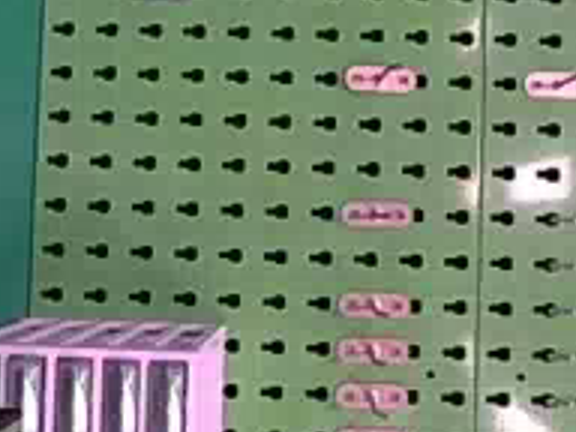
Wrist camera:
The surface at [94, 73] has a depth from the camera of 73.2 cm.
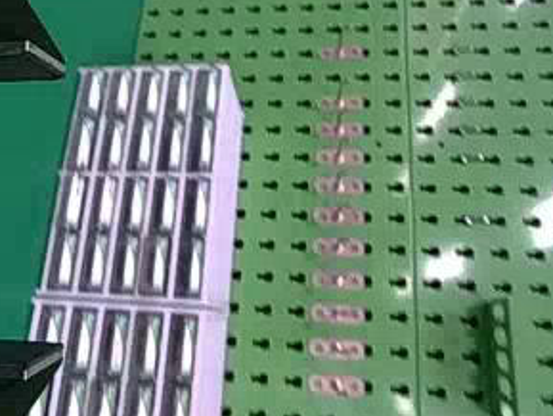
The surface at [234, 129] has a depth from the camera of 64.0 cm.
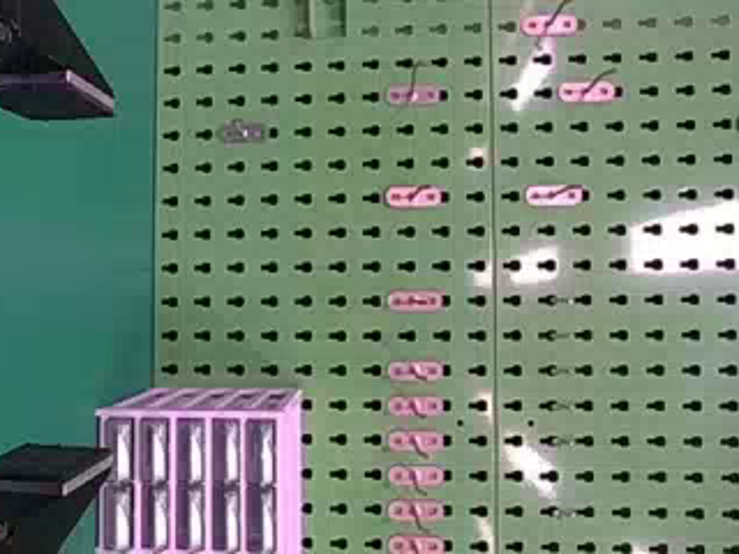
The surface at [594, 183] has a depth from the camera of 72.4 cm.
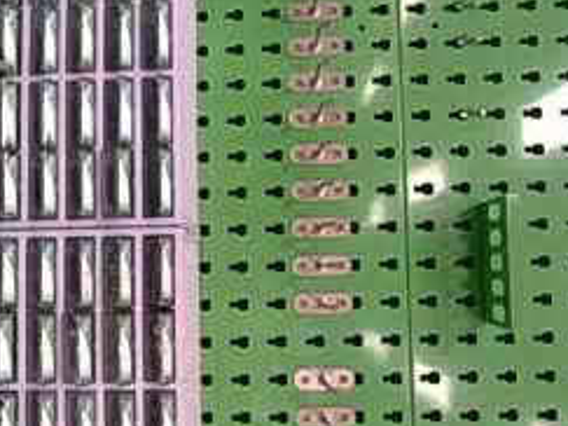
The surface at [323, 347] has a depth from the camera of 66.6 cm.
